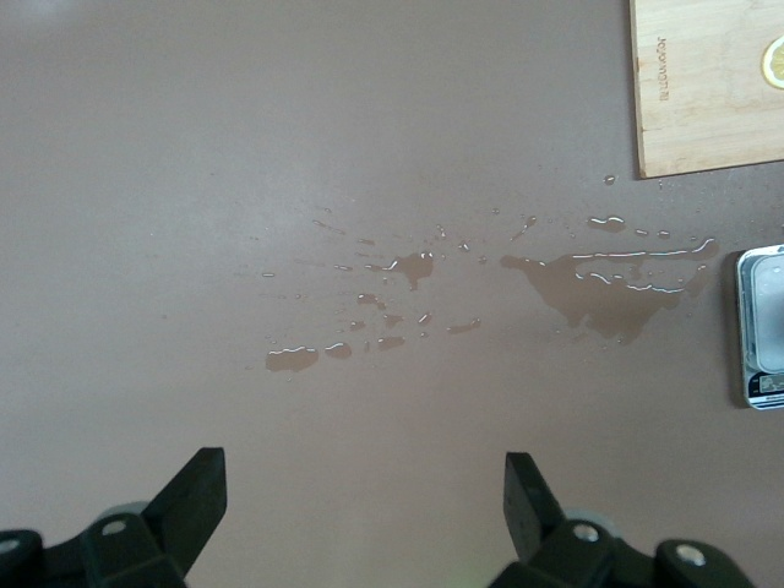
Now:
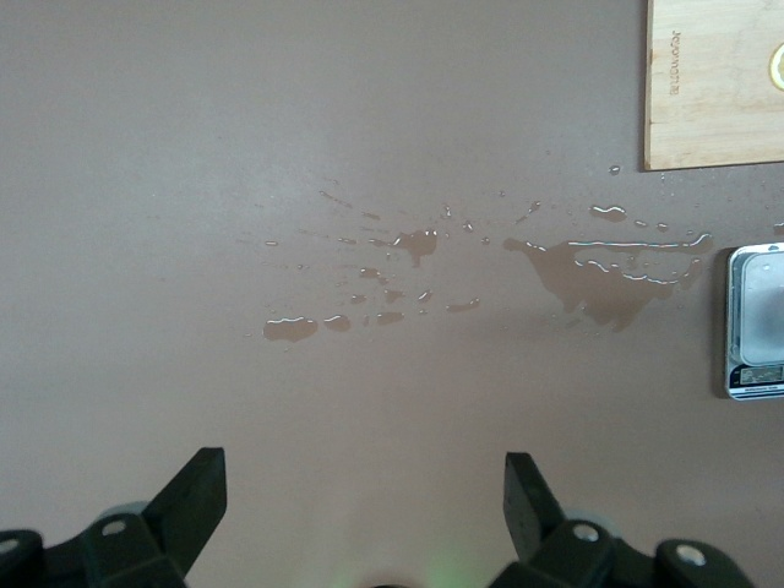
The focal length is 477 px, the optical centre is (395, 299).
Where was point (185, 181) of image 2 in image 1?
[181, 219]
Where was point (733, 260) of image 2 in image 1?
[740, 264]
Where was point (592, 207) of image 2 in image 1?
[589, 219]
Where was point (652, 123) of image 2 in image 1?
[644, 130]
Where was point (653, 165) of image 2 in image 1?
[649, 173]
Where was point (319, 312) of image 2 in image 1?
[319, 341]
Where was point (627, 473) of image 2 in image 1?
[648, 490]
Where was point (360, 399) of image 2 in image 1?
[366, 427]
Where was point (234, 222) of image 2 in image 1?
[231, 256]
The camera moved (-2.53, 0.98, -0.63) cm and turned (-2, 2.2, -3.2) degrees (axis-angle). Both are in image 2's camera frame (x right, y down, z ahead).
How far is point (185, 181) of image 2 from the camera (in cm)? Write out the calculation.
In image 1: (181, 219)
Lens distortion: small
Without the rotation = (181, 219) rotated by (2, -2.2, 3.2) degrees = (162, 187)
Parallax in x = 162 − 185 = -23 px
Pixels from centre = 162 − 395 = -233 px
Depth = (focal length × move right − pixels from centre × move ahead) / parallax = (477 × (-2.53) − (-233) × (-0.63)) / (-23) = (-1206.81 − 146.79) / (-23) = -1353.6 / (-23) = 58.9 cm
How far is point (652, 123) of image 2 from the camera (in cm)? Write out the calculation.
In image 1: (644, 130)
Lens distortion: small
Without the rotation = (644, 130) rotated by (2, -2.2, 3.2) degrees = (633, 128)
Parallax in x = 633 − 652 = -19 px
Pixels from centre = 633 − 395 = 238 px
Depth = (focal length × move right − pixels from centre × move ahead) / parallax = (477 × (-2.53) − 238 × (-0.63)) / (-19) = (-1206.81 − (-149.94)) / (-19) = -1056.87 / (-19) = 55.6 cm
